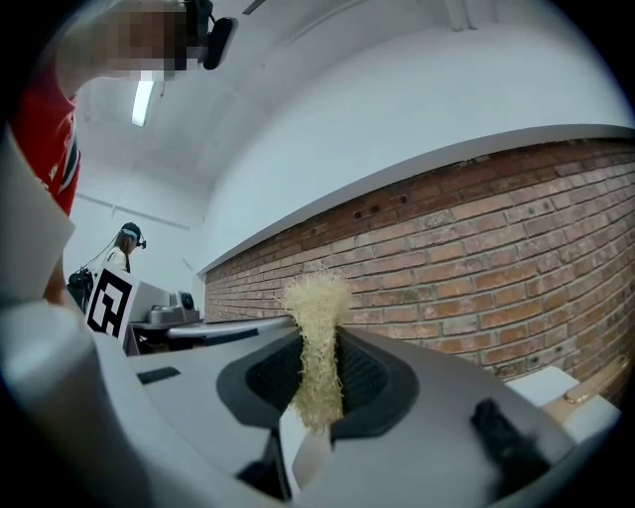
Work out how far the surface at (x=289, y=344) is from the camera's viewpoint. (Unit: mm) Looks like 80 mm.
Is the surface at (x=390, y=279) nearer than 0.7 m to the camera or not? Yes.
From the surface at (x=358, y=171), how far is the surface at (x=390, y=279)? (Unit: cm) I get 41.1 cm.
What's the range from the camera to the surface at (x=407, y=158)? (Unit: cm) Roughly 39.8 cm.
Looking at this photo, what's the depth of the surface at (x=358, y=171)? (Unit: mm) Maybe 503 mm.
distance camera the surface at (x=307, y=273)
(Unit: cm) Its depth is about 74.2 cm.
